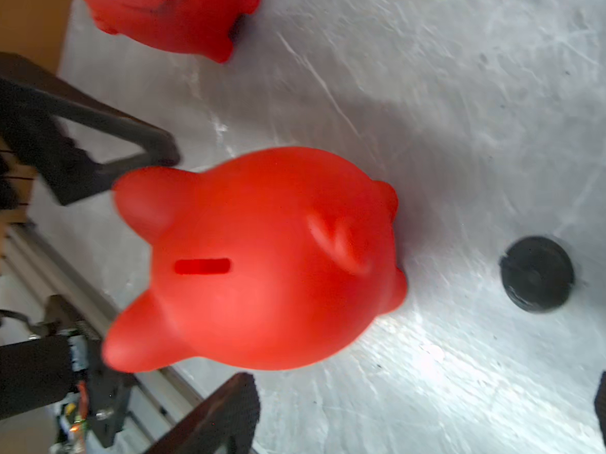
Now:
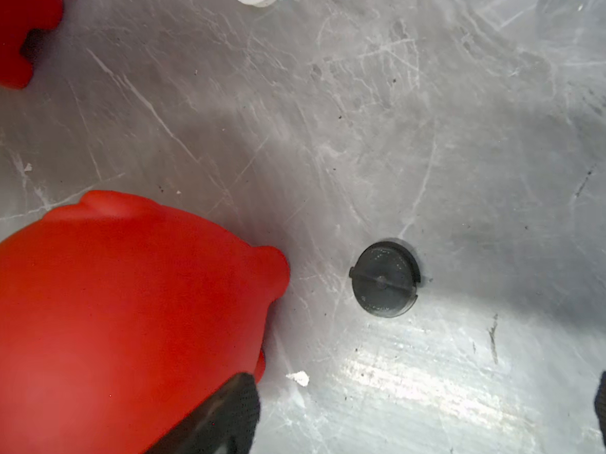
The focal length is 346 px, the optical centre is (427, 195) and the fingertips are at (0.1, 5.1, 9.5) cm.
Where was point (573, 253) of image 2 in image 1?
out of view
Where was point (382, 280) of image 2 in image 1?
[535, 275]
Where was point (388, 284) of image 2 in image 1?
[541, 280]
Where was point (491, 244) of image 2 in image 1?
out of view
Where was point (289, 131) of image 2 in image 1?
[449, 116]
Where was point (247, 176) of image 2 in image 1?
[404, 155]
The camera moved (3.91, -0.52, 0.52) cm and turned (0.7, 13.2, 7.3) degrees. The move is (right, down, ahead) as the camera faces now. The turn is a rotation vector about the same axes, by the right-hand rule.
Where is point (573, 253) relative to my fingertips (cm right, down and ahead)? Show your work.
In image 1: out of view, so can't triangulate
Depth by eye ≈ 15.7 cm
Right of the camera ≈ 6.7 cm
Down from the camera ≈ 2.5 cm
From the fingertips = (right, down, depth) − fingertips = (6.7, 2.5, 15.7) − (0.1, 5.1, 9.5) = (6.6, -2.6, 6.2) cm
Would the fingertips close on that exact spot? no
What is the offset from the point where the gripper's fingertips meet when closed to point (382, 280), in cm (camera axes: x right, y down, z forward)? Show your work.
In image 1: (535, 275)
Lens distortion: small
With the camera's turn undone = (535, 275) rotated by (-0.7, -13.2, -7.3) degrees = (461, 267)
Parallax in x = 461 − 382 = 79 px
Pixels from centre = 461 − 427 = 34 px
Depth = (focal length × move right − pixels from centre × move ahead) / parallax = (346 × 3.91 − 34 × 0.52) / 79 = (1352.86 − 17.68) / 79 = 1335.18 / 79 = 16.9 cm
Right of the camera ≈ -2.1 cm
Down from the camera ≈ 3.9 cm
From the fingertips = (right, down, depth) − fingertips = (-2.1, 3.9, 16.9) − (0.1, 5.1, 9.5) = (-2.2, -1.2, 7.4) cm
Would the fingertips close on that exact spot? no
